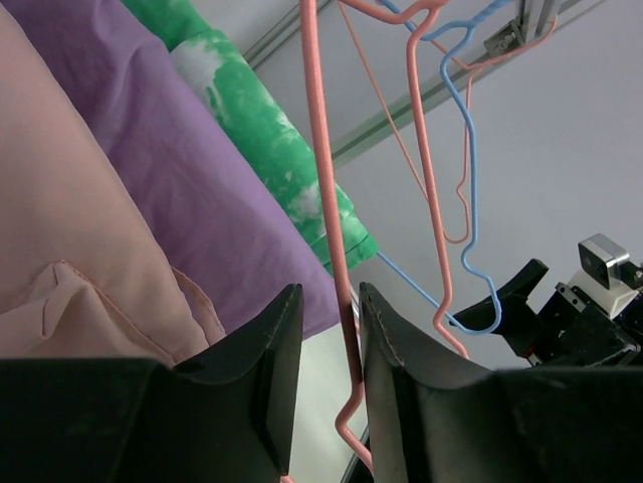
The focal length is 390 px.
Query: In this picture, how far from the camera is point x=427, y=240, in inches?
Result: 31.6 inches
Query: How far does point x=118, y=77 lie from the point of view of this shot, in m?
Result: 0.198 meters
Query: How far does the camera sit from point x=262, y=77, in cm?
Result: 84.6 centimeters
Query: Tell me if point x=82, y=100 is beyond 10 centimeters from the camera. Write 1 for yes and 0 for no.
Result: 1
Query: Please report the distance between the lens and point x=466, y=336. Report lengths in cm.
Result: 80.5 centimeters
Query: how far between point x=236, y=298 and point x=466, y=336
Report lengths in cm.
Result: 68.7 centimeters
